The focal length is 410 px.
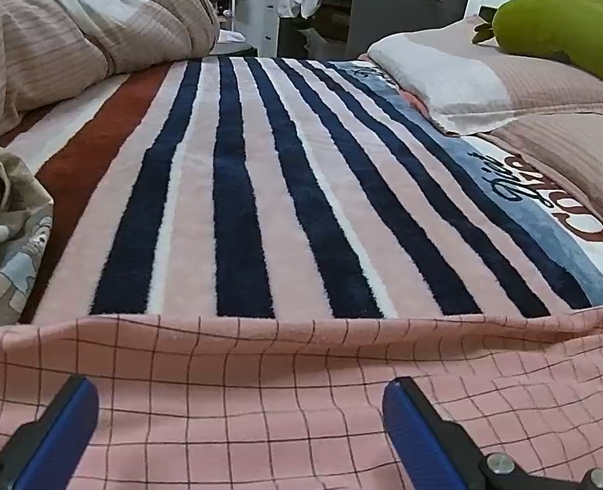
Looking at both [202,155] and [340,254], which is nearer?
[340,254]

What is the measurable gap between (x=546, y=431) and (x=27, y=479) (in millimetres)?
205

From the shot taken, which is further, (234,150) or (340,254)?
(234,150)

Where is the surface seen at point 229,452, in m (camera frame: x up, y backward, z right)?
(-0.080, -0.139, -0.026)

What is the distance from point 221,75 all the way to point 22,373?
0.764 m

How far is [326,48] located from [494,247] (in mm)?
1658

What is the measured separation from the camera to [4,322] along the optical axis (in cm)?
16.5

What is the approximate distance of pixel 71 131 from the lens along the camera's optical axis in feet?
1.440

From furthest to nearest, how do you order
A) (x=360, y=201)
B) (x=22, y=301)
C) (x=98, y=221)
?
(x=360, y=201)
(x=98, y=221)
(x=22, y=301)

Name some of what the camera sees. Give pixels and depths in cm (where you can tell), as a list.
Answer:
- striped blanket (245, 170): 38.4 cm
- heaped duvet (35, 25): 40.5 cm
- green plush toy (573, 32)
- pink pillow (494, 85): 60.7 cm

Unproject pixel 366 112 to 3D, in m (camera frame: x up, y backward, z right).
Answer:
(0.216, -0.632, 0.111)

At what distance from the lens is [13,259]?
0.191 m

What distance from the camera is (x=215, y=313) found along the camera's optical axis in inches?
8.55

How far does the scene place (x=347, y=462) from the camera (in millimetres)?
144

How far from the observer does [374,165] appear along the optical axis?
17.43 inches

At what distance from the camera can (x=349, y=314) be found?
9.12 inches

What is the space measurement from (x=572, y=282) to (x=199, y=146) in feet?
1.321

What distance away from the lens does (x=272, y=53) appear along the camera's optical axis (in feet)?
7.812
